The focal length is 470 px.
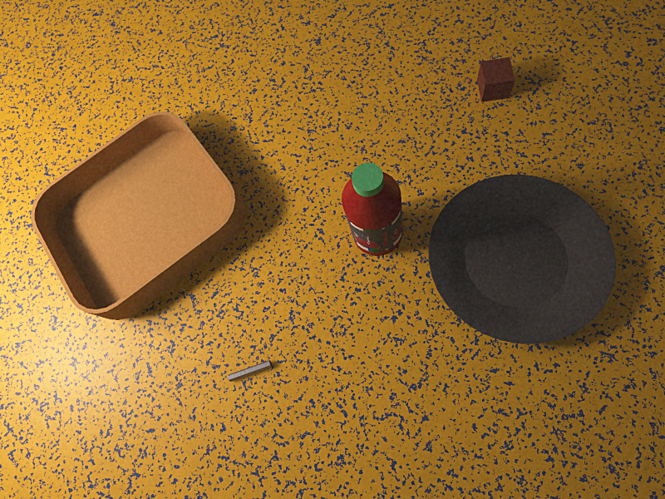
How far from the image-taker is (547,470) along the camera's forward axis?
47.6 centimetres

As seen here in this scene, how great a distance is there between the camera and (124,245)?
0.634 metres

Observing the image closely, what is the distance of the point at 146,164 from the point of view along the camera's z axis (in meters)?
0.671

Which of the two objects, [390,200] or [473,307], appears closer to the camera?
[390,200]

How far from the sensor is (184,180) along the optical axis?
652 mm

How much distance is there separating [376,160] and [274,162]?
14.0 centimetres

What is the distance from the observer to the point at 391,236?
0.529m

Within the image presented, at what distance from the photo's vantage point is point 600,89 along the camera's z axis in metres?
0.600

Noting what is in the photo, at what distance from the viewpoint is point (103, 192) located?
0.667 m

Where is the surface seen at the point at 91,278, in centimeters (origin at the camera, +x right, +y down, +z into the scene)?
(-32.2, 3.8, 62.6)

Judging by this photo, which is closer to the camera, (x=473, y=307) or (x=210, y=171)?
(x=473, y=307)

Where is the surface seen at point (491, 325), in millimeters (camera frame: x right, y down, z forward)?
(174, 83, 512)

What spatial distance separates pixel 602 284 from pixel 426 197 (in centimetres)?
21.9

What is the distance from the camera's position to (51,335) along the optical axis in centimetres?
61.2

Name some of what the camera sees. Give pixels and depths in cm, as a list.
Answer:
- bottle [373, 209]: 46.7 cm
- block [495, 79]: 58.8 cm
- tray [136, 217]: 64.5 cm

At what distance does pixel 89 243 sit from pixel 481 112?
559 mm

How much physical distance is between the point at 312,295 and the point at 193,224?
0.635 feet

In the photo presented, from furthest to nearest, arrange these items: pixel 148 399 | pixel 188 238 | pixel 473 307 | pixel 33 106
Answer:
pixel 33 106
pixel 188 238
pixel 148 399
pixel 473 307
